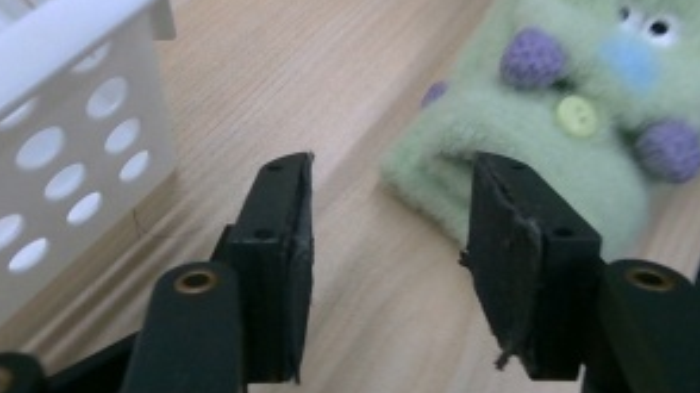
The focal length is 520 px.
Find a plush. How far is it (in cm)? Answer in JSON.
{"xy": [591, 91], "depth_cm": 13.2}
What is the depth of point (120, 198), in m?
0.131
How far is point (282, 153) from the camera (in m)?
0.161
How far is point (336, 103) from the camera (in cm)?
17.3
